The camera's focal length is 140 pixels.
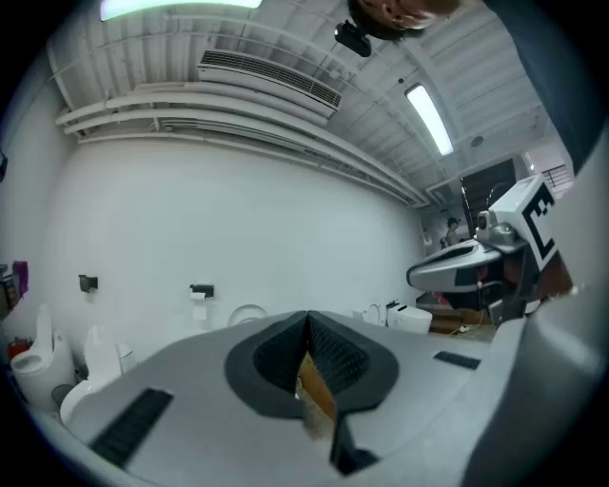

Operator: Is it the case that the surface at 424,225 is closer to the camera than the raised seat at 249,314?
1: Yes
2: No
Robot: 2: No
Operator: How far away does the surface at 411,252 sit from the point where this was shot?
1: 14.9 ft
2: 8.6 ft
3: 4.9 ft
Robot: 2: 8.6 ft
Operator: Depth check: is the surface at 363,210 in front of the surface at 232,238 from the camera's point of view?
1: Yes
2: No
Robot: 2: No
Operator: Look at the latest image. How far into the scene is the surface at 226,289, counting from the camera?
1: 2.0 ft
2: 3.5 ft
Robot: 2: 3.5 ft
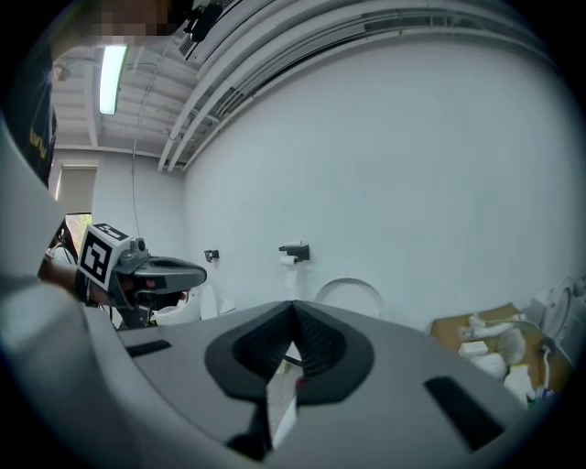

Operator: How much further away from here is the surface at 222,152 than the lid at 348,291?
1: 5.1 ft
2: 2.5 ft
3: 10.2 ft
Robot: 2: 2.5 ft
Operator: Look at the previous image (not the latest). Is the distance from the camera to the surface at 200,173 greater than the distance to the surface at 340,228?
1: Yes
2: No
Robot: 2: No
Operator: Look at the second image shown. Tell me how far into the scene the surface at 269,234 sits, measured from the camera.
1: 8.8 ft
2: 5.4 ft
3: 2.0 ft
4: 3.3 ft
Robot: 4: 3.3 ft
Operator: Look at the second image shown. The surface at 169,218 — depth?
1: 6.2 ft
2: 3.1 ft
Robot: 1: 6.2 ft
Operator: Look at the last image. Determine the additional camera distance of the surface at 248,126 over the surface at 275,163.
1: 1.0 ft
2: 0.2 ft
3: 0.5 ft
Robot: 3: 0.5 ft
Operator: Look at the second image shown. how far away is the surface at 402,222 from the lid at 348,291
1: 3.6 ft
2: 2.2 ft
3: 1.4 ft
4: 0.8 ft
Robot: 3: 1.4 ft
